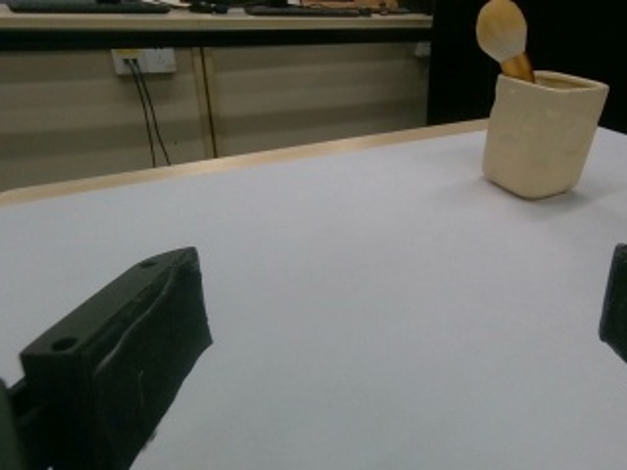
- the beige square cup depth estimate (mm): 377
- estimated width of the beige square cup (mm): 96
